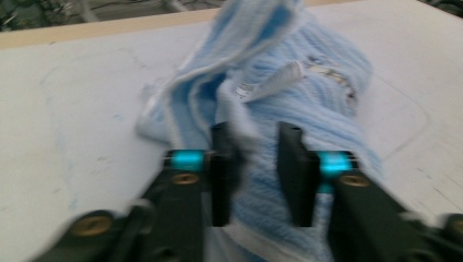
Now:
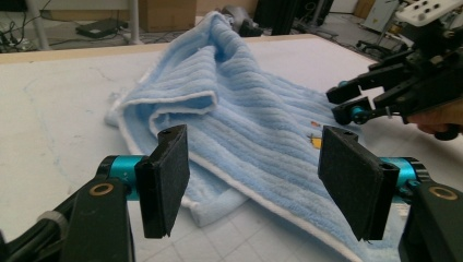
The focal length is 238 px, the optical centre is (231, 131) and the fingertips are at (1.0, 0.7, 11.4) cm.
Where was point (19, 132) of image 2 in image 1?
[30, 150]
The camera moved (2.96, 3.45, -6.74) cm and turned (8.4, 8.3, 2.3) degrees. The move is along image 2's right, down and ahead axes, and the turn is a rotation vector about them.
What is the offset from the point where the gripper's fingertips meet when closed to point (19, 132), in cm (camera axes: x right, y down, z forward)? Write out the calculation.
In image 1: (30, 150)
Lens distortion: small
Without the rotation = (30, 150) rotated by (-8.4, -8.3, -2.3) degrees = (-43, 202)
Shift in y = 202 − 132 = 70 px
Pixels from centre = 202 − 131 = 71 px
Depth = (focal length × move down − pixels from centre × move ahead) / shift = (238 × 3.45 − 71 × (-6.74)) / 70 = (821.1 − (-478.54)) / 70 = 1299.64 / 70 = 18.6 cm
Right of the camera ≈ -16.8 cm
Down from the camera ≈ 0.1 cm
From the fingertips = (right, down, depth) − fingertips = (-16.8, 0.1, 18.6) − (1.0, 0.7, 11.4) = (-17.8, -0.6, 7.2) cm
Between the fingers? no
